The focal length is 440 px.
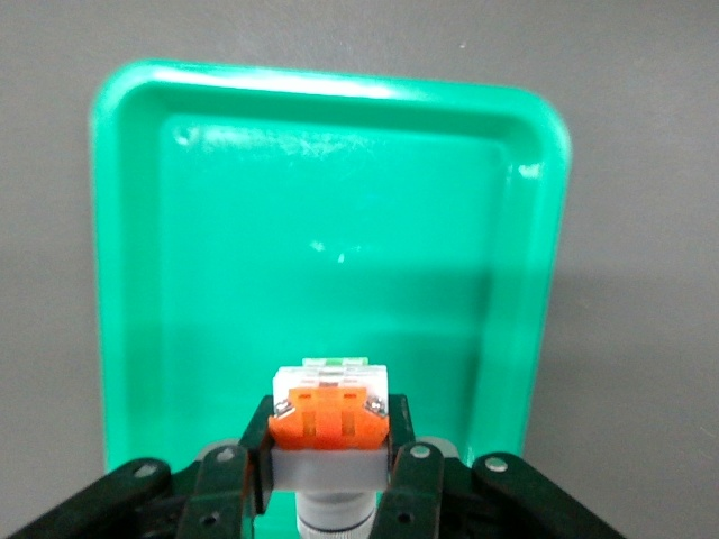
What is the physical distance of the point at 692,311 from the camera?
28.1cm

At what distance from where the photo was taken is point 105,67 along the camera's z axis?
25.9 centimetres

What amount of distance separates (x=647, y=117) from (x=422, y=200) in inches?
5.58

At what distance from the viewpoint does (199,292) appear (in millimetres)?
285

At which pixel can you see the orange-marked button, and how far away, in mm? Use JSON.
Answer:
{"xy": [330, 421], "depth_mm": 131}

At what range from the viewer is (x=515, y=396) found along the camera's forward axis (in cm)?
26.5

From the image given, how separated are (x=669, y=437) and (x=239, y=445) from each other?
1.018 feet

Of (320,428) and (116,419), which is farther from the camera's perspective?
(116,419)

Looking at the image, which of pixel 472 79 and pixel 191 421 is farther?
pixel 191 421

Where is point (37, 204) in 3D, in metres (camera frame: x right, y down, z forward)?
(-0.209, -0.045, 0.277)

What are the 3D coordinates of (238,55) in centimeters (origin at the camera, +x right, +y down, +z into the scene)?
(-7.4, -13.0, 25.7)

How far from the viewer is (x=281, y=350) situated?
292mm

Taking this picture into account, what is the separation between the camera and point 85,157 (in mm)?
270

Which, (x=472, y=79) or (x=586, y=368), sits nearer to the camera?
(x=472, y=79)

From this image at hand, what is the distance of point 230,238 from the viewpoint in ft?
0.912

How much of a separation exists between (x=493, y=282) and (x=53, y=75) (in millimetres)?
297

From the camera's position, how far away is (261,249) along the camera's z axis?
0.915ft

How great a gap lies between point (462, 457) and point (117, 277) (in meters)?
0.253
